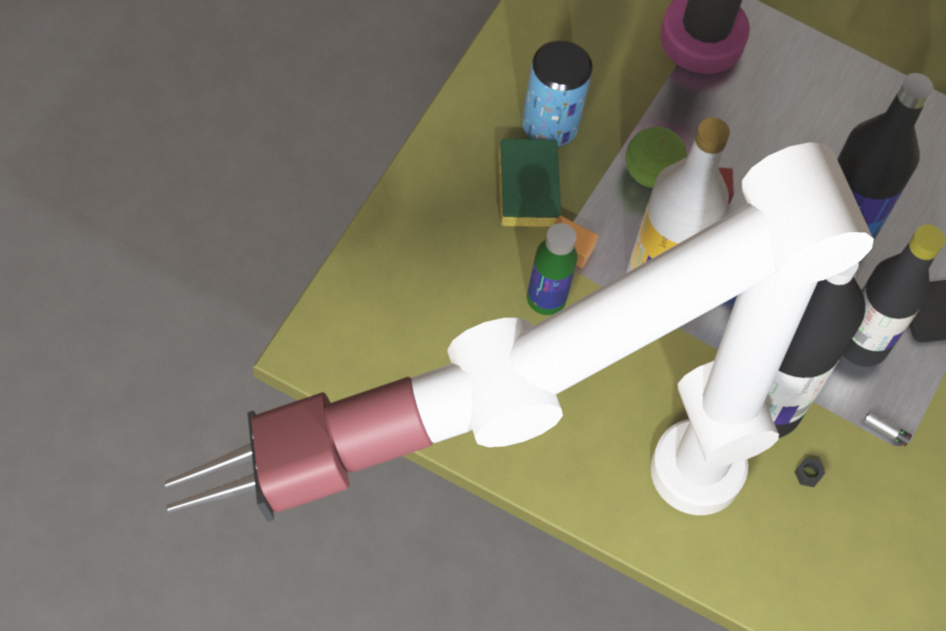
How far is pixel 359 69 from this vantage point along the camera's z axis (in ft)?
10.016

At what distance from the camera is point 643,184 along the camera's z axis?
1879 mm

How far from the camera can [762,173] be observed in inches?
49.17

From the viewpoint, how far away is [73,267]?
2.828 meters

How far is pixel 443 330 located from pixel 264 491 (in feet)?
1.640

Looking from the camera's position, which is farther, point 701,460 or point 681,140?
point 681,140

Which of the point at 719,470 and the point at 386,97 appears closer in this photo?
the point at 719,470

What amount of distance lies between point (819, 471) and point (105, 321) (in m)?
1.434

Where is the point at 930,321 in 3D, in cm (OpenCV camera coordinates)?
(50.2, 0.6, 184.1)

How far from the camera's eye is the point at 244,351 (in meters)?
2.781

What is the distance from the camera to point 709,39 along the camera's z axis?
195.1 cm

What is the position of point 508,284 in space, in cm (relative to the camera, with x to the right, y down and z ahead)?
(3.8, -3.4, 183.3)

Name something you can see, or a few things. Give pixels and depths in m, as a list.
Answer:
- bottle (553, 270): 1.732 m
- can (556, 91): 1.815 m

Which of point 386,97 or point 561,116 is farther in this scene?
point 386,97

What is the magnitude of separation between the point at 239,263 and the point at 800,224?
175.3cm

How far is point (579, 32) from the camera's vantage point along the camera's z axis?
1993mm

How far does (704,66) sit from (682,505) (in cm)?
54.9

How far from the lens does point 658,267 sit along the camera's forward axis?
4.216 ft
